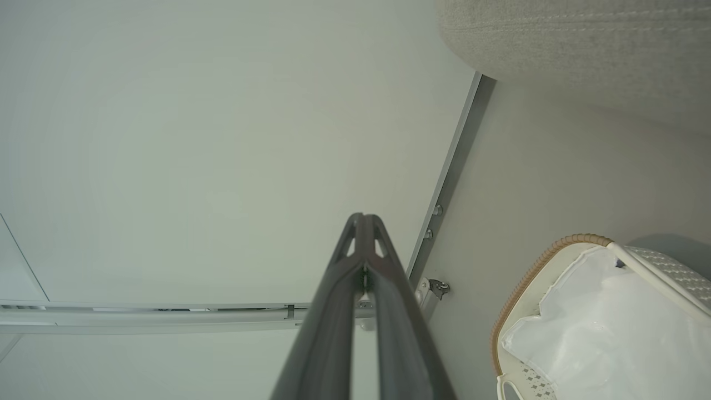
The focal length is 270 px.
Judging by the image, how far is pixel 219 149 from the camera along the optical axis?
689 mm

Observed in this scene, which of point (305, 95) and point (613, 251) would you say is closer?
point (613, 251)

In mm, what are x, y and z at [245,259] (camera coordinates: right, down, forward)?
(-361, 127, 879)

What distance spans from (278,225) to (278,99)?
0.359 meters

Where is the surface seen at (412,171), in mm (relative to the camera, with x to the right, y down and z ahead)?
(166, -143, 800)

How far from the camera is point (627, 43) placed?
150 millimetres

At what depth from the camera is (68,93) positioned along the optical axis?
56.1 centimetres

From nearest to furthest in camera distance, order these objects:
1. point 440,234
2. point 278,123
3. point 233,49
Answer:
1. point 233,49
2. point 278,123
3. point 440,234

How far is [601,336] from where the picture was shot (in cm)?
38.3

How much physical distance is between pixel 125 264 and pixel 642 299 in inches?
47.43

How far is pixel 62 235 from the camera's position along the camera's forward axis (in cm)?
73.6

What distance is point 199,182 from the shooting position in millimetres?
722

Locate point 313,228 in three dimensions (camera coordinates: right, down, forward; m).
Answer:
(-0.136, 0.025, 0.857)

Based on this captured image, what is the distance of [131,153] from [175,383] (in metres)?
0.693

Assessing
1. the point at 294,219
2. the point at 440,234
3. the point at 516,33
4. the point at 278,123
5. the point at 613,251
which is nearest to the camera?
the point at 516,33

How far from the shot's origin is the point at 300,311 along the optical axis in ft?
3.356

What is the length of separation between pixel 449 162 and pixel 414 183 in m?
0.116

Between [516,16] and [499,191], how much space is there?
55.3 centimetres

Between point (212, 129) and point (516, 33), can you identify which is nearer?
point (516, 33)

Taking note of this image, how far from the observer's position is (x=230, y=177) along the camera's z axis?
732 millimetres

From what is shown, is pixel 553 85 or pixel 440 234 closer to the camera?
pixel 553 85

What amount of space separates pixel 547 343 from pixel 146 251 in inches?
40.67

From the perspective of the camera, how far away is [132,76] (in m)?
0.572
